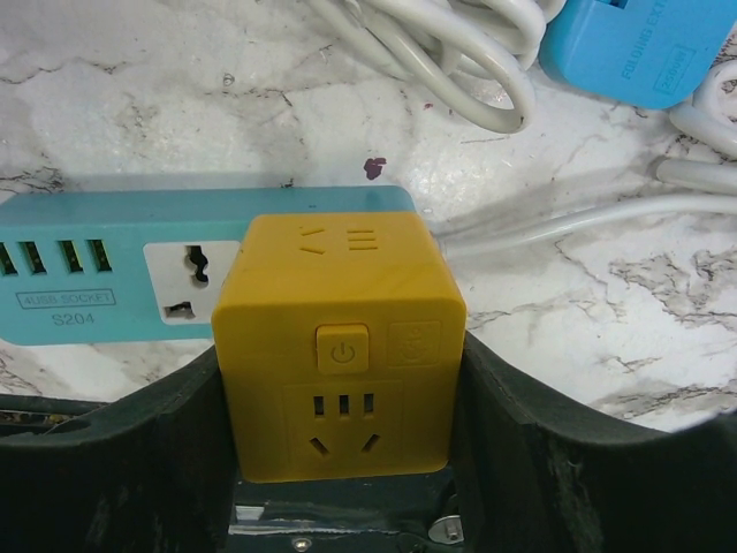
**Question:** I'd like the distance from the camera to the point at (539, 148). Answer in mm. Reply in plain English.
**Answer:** Roughly 178 millimeters from the viewpoint.

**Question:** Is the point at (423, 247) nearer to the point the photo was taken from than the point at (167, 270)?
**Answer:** Yep.

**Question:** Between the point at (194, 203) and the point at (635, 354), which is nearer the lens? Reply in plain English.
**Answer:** The point at (194, 203) is closest.

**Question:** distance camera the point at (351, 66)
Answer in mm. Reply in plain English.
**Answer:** That's 157 millimeters.

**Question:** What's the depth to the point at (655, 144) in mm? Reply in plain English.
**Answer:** Around 182 millimeters.

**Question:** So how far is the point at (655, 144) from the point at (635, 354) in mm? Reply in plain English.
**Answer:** Around 114 millimeters, point to point.

